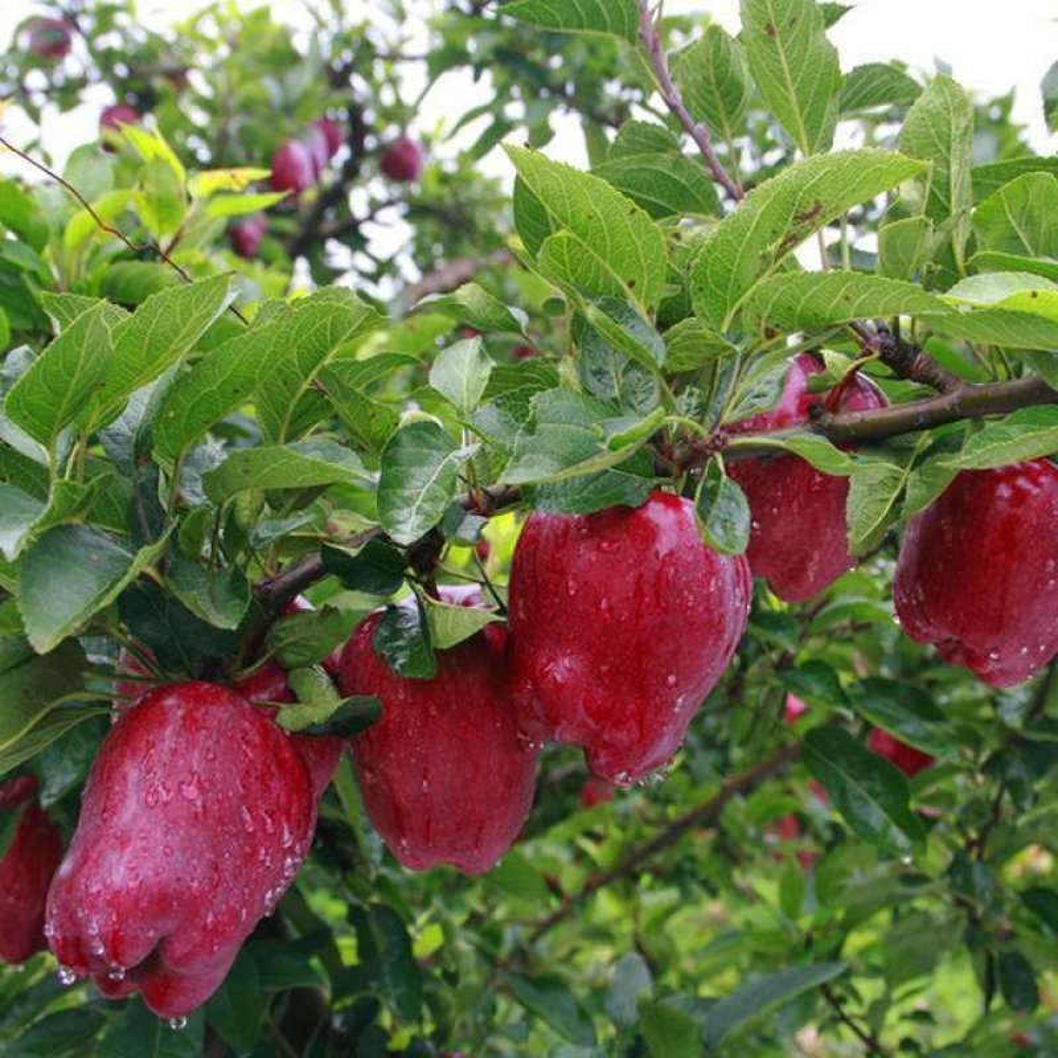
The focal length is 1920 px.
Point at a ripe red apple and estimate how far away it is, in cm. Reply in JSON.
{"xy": [180, 847], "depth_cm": 53.6}
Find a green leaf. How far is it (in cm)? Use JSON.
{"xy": [784, 224], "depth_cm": 53.3}
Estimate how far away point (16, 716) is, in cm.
55.2
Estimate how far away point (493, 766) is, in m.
0.594
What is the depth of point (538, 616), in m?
0.563
